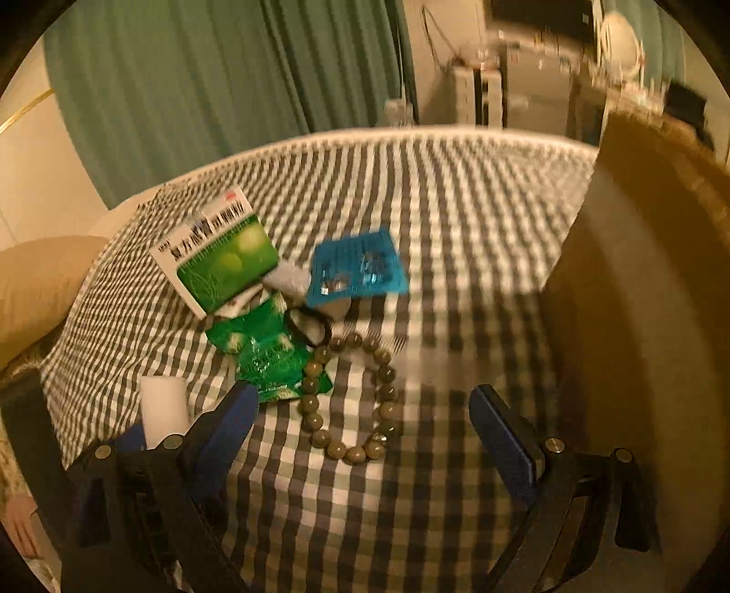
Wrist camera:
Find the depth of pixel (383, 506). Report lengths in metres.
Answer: 0.131 m, roughly.
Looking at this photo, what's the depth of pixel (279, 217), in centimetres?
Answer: It's roughly 30.9 cm from the lens.
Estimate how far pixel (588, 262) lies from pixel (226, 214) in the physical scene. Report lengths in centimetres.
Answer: Roughly 24.7 cm in a straight line.
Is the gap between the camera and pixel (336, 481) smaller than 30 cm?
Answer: Yes.
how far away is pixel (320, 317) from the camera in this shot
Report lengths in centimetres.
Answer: 20.9 cm from the camera.
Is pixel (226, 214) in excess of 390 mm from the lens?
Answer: No.
